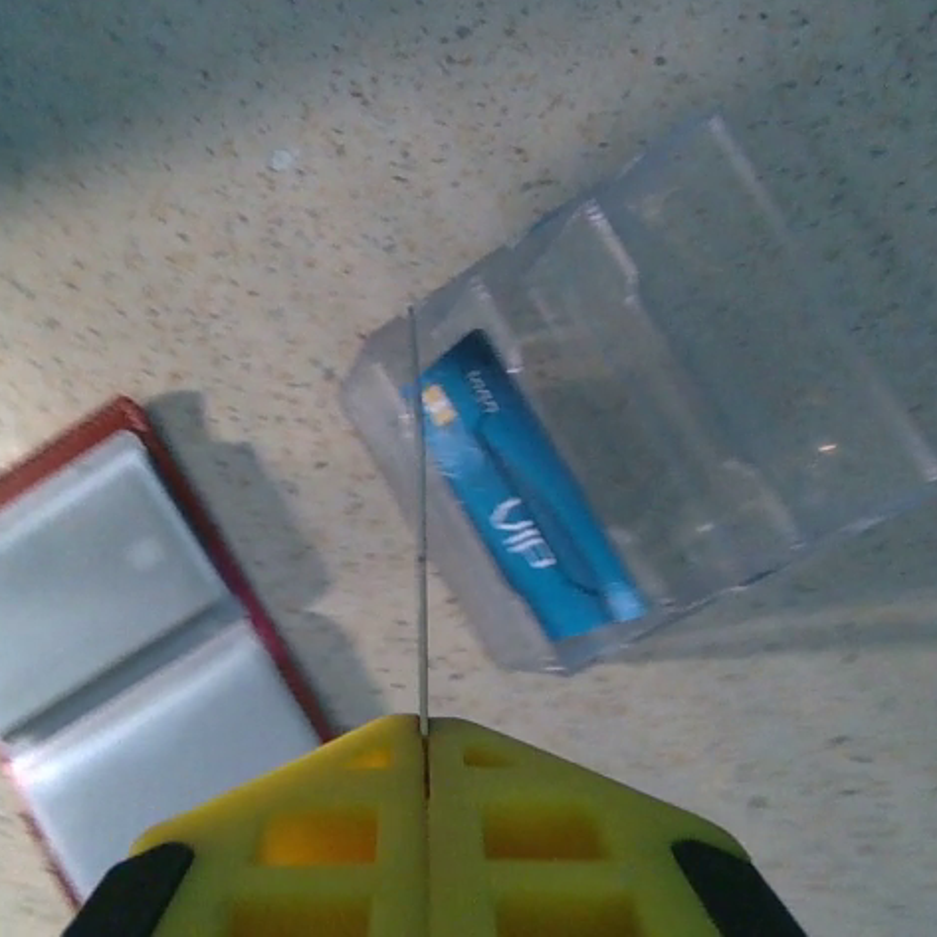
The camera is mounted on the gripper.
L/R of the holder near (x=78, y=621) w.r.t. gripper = left
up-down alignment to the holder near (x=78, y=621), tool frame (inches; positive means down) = 3.2
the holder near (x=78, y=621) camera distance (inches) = 9.8
